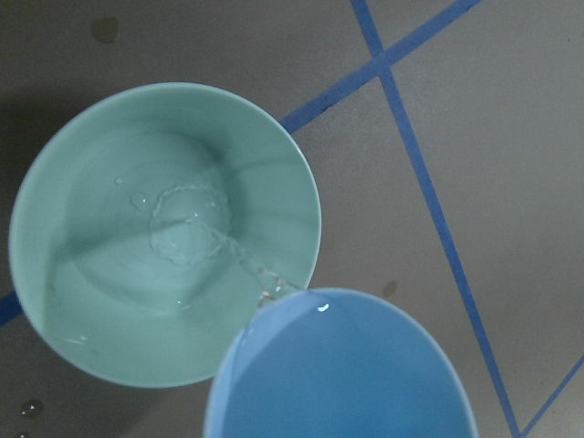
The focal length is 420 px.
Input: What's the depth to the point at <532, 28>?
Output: Around 30.5 centimetres.
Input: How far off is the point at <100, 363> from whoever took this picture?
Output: Around 15.7 centimetres.
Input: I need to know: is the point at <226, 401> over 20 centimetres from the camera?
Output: No.
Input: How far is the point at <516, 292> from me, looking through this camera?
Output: Around 35.7 centimetres.
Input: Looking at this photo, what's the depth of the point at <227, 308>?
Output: Around 20.2 centimetres.
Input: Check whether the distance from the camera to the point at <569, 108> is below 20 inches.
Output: Yes.
